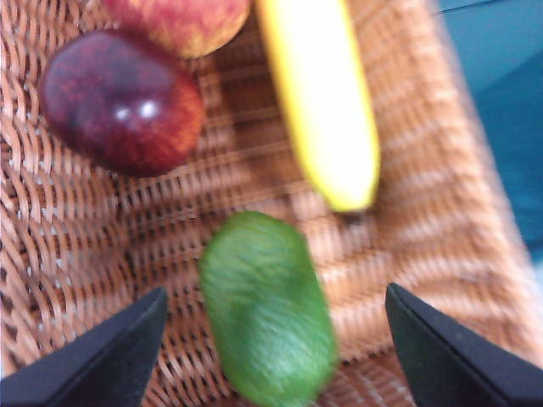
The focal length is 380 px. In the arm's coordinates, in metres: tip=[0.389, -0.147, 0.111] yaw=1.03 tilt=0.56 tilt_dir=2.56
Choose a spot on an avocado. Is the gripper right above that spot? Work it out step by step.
Avocado: at (267, 312)
Going straight down, the gripper lands at: (279, 294)
Error right in the image ≈ -0.004 m
Error up in the image ≈ -0.007 m
Image right, in the arm's axes = (cos(yaw), sin(yaw)) = (cos(1.03), sin(1.03)) = (0.515, 0.857)
Image up, in the arm's axes = (-sin(yaw), cos(yaw)) = (-0.857, 0.515)
Move = error right × image right + error up × image up = -0.004 × (0.515, 0.857) + (-0.007) × (-0.857, 0.515) = (0.004, -0.007) m
Goal = tip + move = (0.389, -0.147) + (0.004, -0.007) = (0.393, -0.154) m
Length of the move = √(0.004² + (-0.007)²) = 0.008 m
Lined up (within 0.02 m)? 0.008 < 0.02, so yes
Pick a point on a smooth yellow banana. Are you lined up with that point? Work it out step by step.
Smooth yellow banana: at (323, 101)
Going straight down, the gripper lands at: (279, 294)
Error right in the image ≈ 0.022 m
Error up in the image ≈ 0.084 m
Image right, in the arm's axes = (cos(yaw), sin(yaw)) = (cos(1.03), sin(1.03)) = (0.515, 0.857)
Image up, in the arm's axes = (-sin(yaw), cos(yaw)) = (-0.857, 0.515)
Move = error right × image right + error up × image up = 0.022 × (0.515, 0.857) + 0.084 × (-0.857, 0.515) = (-0.061, 0.062) m
Goal = tip + move = (0.389, -0.147) + (-0.061, 0.062) = (0.328, -0.085) m
Length of the move = √((-0.061)² + 0.062²) = 0.087 m
Lined up (within 0.02 m)? 0.087 ≥ 0.02, so no
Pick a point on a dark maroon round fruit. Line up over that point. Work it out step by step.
Dark maroon round fruit: at (122, 101)
Going straight down, the gripper lands at: (279, 294)
Error right in the image ≈ -0.061 m
Error up in the image ≈ 0.074 m
Image right, in the arm's axes = (cos(yaw), sin(yaw)) = (cos(1.03), sin(1.03)) = (0.515, 0.857)
Image up, in the arm's axes = (-sin(yaw), cos(yaw)) = (-0.857, 0.515)
Move = error right × image right + error up × image up = -0.061 × (0.515, 0.857) + 0.074 × (-0.857, 0.515) = (-0.095, -0.014) m
Goal = tip + move = (0.389, -0.147) + (-0.095, -0.014) = (0.294, -0.161) m
Length of the move = √((-0.095)² + (-0.014)²) = 0.096 m
Already lined up (within 0.02 m)? 0.096 ≥ 0.02, so no
